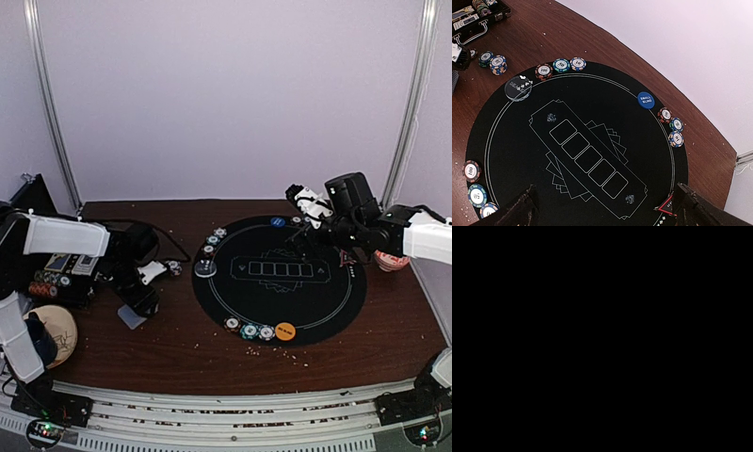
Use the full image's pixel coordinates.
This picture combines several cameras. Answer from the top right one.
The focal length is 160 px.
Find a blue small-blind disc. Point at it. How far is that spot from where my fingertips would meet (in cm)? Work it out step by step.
Where the fingertips would meet: pixel (607, 197), depth ~ 9.2 cm
Blue small-blind disc: pixel (645, 99), depth ~ 39.2 cm
Forward = object depth - fingertip depth = 39.2 - 9.2 = 30.0 cm
Right of the fingertips ~ 10.2 cm
Down from the fingertips ~ -8.3 cm
Total distance = sqrt(forward**2 + right**2 + down**2) = sqrt(30.0**2 + 10.2**2 + (-8.3)**2) = 32.8 cm
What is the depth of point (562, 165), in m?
0.27
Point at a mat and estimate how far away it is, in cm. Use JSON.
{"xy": [509, 141], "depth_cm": 25.5}
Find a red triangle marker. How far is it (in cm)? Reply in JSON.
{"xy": [666, 204], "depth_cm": 27.5}
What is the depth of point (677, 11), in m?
0.32
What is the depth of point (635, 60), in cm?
45.9
